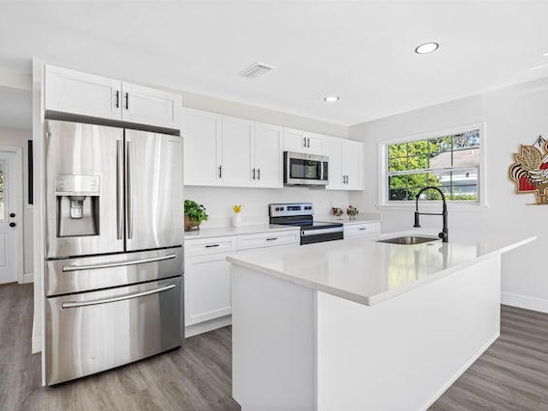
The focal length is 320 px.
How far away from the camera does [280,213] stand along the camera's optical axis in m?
4.27

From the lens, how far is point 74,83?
233cm

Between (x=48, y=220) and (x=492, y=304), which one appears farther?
(x=492, y=304)

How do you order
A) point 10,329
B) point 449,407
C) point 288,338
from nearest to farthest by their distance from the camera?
point 288,338
point 449,407
point 10,329

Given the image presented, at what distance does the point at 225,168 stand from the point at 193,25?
59.2 inches

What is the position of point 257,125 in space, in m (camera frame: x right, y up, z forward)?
(-0.20, 0.95, 3.80)

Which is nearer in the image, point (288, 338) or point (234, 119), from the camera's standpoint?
point (288, 338)

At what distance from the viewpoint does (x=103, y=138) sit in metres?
2.35

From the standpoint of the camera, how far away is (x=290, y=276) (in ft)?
4.54

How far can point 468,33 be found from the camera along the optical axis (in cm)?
234

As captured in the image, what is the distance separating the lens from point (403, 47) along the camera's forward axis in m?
2.58

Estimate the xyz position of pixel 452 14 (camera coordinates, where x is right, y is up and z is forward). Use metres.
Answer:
(1.22, 1.30, 2.13)

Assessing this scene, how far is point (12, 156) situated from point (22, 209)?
2.73ft

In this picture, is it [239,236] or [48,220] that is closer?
[48,220]

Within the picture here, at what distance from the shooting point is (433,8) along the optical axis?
2.05 metres

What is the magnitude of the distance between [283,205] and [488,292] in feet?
8.25

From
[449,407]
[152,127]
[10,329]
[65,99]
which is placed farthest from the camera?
[10,329]

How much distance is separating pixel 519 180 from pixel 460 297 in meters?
2.07

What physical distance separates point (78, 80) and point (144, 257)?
4.49 ft

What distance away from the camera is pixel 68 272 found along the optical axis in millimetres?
2229

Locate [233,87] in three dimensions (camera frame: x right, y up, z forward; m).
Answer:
(-0.44, 1.30, 3.53)

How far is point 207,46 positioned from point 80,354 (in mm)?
2481

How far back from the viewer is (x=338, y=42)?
2.51m
